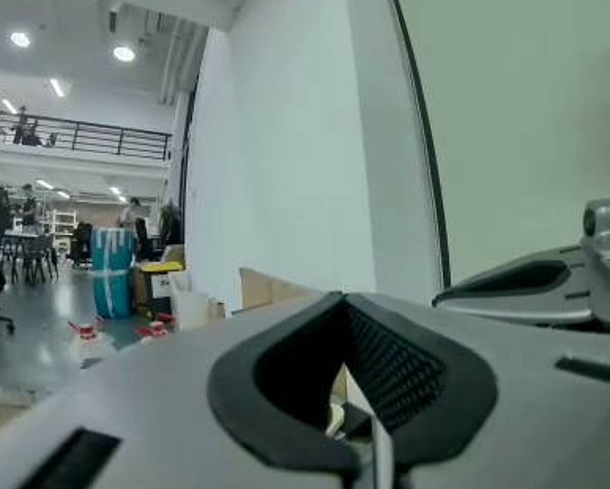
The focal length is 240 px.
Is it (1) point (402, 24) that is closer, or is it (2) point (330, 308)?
(2) point (330, 308)

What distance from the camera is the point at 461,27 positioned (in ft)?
1.154

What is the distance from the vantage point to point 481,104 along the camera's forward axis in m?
0.377

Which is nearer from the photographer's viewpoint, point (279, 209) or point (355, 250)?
point (355, 250)

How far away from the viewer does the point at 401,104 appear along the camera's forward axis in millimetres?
468

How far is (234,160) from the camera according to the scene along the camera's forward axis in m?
1.052

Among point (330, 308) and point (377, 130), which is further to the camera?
point (377, 130)

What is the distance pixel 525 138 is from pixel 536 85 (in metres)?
0.120

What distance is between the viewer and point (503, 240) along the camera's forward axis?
0.403m

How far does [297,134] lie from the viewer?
23.95 inches

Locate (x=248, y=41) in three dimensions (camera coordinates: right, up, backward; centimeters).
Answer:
(-35.7, 106.6, -98.8)

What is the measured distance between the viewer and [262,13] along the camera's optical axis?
86.3 centimetres

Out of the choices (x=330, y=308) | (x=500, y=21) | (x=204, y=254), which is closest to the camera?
(x=330, y=308)

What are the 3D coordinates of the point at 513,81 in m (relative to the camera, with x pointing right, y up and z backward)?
(0.444, 0.325, -0.306)

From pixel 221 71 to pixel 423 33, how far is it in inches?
58.73

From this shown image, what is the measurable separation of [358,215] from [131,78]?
7126 mm

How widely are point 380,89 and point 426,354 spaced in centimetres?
52.8

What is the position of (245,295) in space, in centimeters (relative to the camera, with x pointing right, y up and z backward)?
(-23.5, -20.5, -96.7)

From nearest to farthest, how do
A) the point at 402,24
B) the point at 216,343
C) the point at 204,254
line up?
the point at 216,343, the point at 402,24, the point at 204,254

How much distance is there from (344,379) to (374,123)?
0.549 m

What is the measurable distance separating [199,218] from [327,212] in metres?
1.453

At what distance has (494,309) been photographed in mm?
121

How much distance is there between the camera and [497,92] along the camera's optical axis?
342mm
